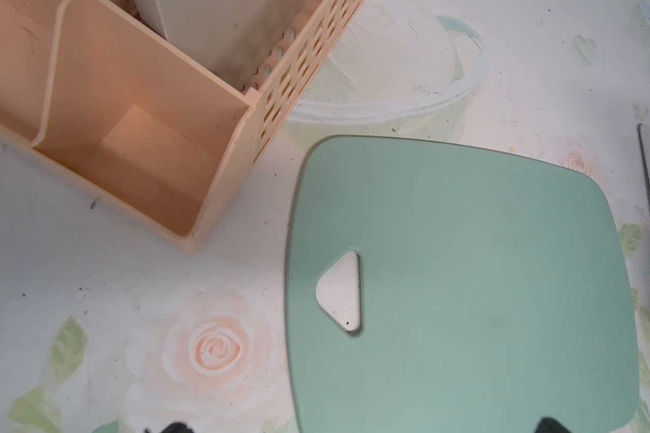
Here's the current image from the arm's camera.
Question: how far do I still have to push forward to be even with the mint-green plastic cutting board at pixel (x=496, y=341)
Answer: 0.155 m

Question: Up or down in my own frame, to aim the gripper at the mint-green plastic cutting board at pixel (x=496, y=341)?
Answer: Down

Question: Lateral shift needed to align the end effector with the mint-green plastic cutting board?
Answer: Right 0.110 m

